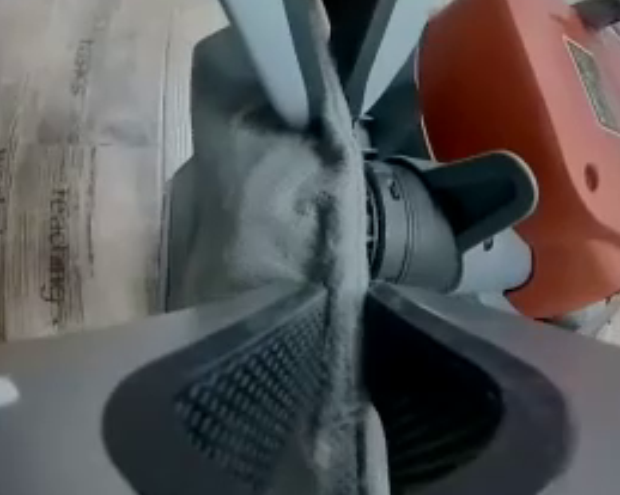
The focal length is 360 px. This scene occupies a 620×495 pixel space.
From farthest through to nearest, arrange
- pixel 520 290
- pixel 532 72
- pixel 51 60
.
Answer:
pixel 51 60 → pixel 520 290 → pixel 532 72

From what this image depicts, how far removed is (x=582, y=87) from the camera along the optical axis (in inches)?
5.68

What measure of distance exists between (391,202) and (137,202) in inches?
17.74

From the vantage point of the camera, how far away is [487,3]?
0.459ft

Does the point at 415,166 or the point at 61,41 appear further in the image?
the point at 61,41

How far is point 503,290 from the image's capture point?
0.636 ft

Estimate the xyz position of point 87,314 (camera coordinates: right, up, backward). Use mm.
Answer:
(-284, -101, -463)

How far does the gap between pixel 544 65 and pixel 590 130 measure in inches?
1.53

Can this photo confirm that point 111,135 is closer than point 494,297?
No

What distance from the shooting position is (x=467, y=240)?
0.15 m

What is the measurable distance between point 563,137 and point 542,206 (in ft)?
0.11

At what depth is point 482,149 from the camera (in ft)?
0.51

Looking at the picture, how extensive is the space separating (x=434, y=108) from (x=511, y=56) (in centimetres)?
5.1

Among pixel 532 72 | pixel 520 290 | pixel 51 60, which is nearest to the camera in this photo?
pixel 532 72

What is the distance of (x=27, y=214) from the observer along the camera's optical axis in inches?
17.58

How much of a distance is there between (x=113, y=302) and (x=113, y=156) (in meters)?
0.20

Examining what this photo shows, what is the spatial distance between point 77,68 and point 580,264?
0.66 metres

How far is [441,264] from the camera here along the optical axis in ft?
0.50

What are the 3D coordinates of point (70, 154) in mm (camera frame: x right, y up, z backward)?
(-347, 109, -472)

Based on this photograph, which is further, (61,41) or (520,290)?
(61,41)

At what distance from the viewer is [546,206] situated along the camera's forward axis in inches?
5.58

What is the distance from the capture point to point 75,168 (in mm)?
473

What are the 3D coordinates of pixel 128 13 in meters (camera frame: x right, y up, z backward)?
(-0.337, 0.380, -0.515)
